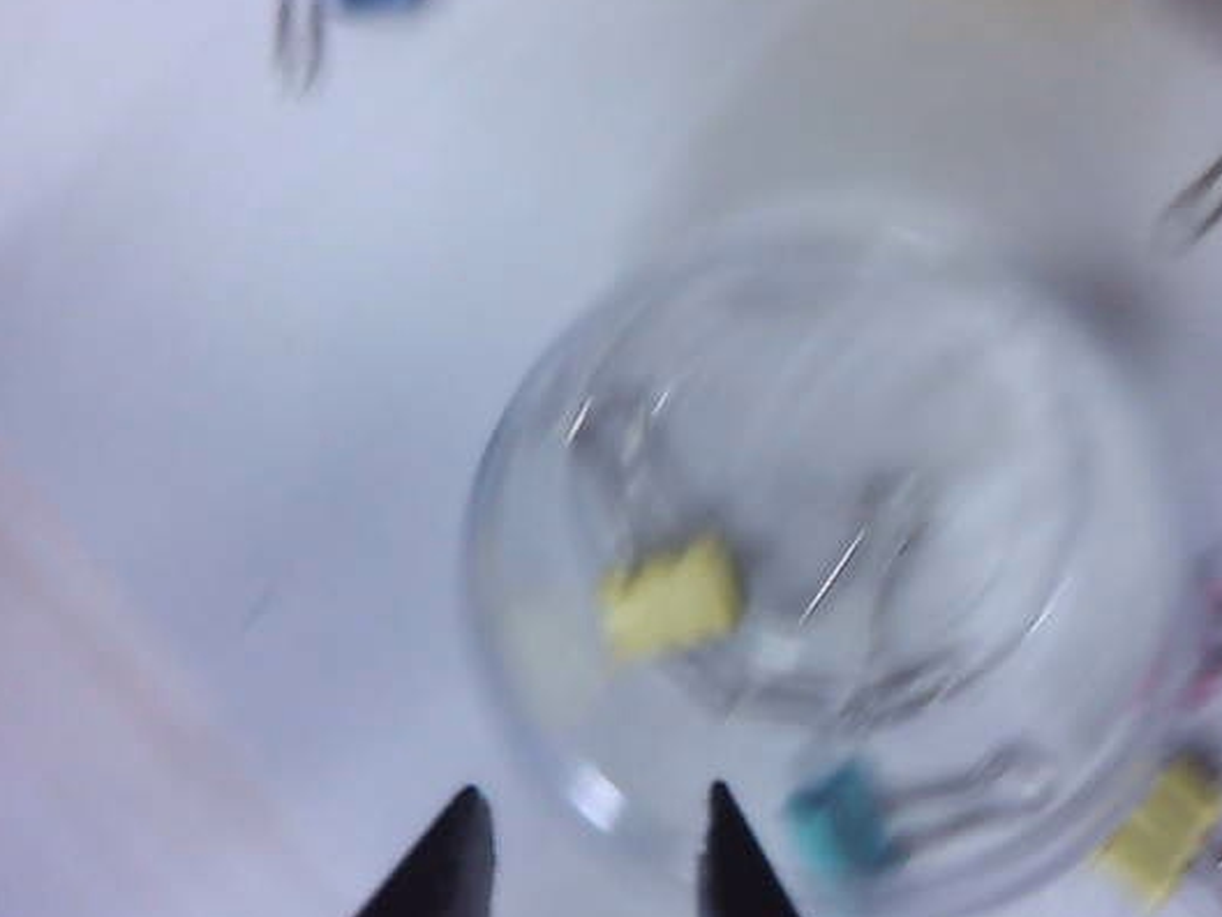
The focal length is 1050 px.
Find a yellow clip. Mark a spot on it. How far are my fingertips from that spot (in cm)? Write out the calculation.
Where the fingertips would meet: pixel (603, 798), depth ≈ 9.6 cm
Yellow clip: pixel (1153, 848), depth ≈ 19.6 cm
Ahead = object depth − fingertip depth = 19.6 − 9.6 = 10.0 cm
Right of the fingertips ≈ 9.3 cm
Down from the fingertips ≈ 4.8 cm
Straight-line distance = √(ahead² + right² + down²) = √(10.0² + 9.3² + 4.8²) = 14.5 cm
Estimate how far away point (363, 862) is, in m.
0.222
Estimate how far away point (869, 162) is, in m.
0.195
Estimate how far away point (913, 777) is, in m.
0.208
